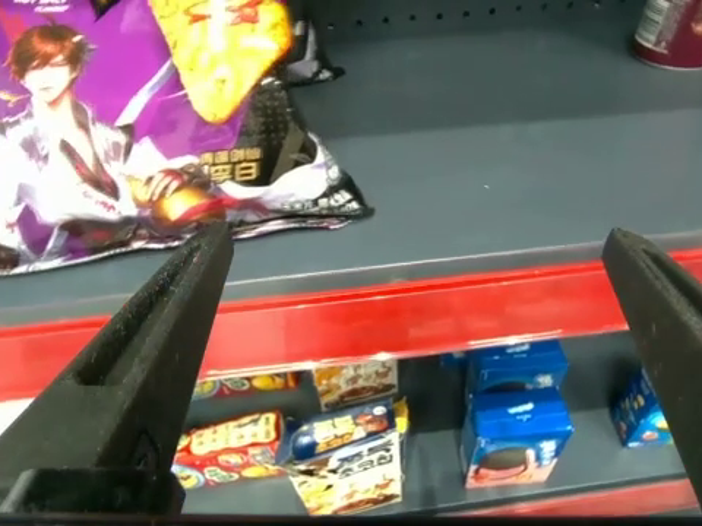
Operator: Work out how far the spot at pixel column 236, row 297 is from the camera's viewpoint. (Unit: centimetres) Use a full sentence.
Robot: From the lens, the spot at pixel column 236, row 297 is about 24.2 cm away.
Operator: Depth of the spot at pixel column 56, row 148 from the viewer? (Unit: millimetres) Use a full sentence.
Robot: The z-distance from the camera to the spot at pixel column 56, row 148 is 221 mm.
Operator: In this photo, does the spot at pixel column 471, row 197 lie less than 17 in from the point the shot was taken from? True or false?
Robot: True.
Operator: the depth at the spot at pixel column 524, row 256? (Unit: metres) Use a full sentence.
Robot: The spot at pixel column 524, row 256 is at a depth of 0.241 m.
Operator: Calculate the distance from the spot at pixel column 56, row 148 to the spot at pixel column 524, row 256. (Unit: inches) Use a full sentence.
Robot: The 3D distance between the spot at pixel column 56, row 148 and the spot at pixel column 524, row 256 comes to 8.8 in.
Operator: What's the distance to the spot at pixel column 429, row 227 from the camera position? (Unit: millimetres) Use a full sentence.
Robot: Measured from the camera, the spot at pixel column 429, row 227 is 258 mm away.
